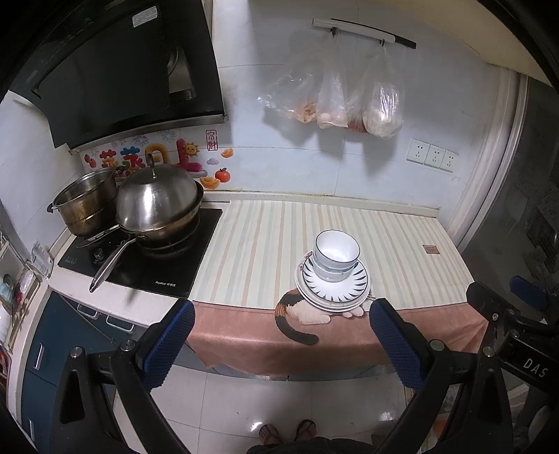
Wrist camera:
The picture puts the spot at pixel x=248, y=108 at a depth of 61.0cm.
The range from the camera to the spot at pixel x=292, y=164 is 75.3cm.
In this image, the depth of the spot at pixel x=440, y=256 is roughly 65.9cm.
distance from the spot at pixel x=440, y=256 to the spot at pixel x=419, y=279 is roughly 19.6cm
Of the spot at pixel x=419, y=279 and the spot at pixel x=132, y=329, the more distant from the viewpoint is the spot at pixel x=419, y=279.
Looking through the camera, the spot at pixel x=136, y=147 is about 69.0cm away.
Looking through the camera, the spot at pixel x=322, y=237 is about 53.6cm away.
